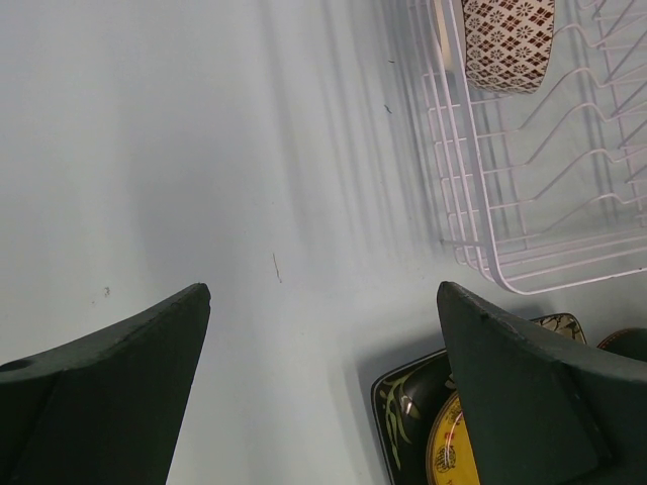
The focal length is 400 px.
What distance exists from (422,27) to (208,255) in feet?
0.912

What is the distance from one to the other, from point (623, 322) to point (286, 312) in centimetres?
31.8

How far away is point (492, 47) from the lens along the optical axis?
26.4 cm

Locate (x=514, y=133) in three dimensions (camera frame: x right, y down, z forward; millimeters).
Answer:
(173, -104, 363)

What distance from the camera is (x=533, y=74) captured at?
0.275 meters

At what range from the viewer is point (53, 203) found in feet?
1.052

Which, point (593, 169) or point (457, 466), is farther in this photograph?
point (593, 169)

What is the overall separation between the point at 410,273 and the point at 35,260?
314 millimetres

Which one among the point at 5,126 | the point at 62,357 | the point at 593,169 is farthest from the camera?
the point at 593,169

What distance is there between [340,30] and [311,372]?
0.302 m

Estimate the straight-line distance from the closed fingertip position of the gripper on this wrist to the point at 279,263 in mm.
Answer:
195

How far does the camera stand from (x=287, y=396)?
338 millimetres

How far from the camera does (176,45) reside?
334 mm

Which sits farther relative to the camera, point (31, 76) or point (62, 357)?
point (31, 76)

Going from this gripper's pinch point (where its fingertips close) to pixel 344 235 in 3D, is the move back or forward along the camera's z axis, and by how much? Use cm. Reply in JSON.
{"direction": "forward", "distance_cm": 19.7}

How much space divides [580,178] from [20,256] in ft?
1.626

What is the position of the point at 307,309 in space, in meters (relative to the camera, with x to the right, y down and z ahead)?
(-0.017, 0.055, 0.342)

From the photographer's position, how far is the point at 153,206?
329mm

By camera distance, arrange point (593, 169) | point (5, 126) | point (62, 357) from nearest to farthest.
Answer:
1. point (62, 357)
2. point (5, 126)
3. point (593, 169)

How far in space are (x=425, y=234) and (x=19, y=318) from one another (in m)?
0.346

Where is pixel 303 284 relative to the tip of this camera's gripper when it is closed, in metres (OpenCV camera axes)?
(-0.018, 0.016, 0.193)

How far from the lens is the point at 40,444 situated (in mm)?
64

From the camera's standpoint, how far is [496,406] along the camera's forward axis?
0.098 meters

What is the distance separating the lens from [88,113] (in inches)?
12.81

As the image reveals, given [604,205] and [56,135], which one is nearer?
[56,135]

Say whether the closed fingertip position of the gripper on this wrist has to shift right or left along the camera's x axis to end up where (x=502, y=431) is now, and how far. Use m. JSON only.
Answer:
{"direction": "right", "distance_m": 0.044}

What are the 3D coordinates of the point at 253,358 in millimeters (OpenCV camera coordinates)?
(-63, 96, 336)
